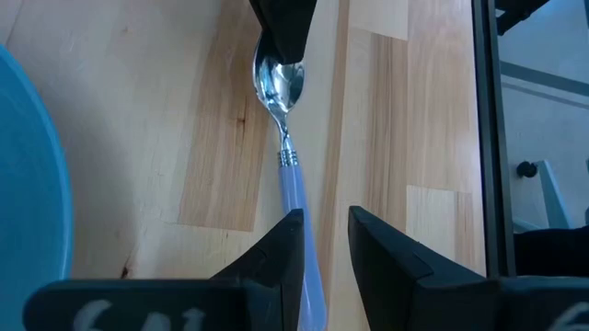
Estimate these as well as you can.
Query: Along the viewing direction, how far away is the spot at (333, 142), in cm?
Result: about 17 centimetres
Query: What's the range from the camera to the spoon near (290, 170), in cm?
Result: about 16 centimetres
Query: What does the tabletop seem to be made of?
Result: The tabletop seems to be made of wood.
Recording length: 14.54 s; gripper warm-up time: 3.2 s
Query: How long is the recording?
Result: 14.54 s
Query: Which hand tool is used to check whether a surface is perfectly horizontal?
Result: A spirit level
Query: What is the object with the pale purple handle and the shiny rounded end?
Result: A spoon
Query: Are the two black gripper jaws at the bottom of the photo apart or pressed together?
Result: Apart
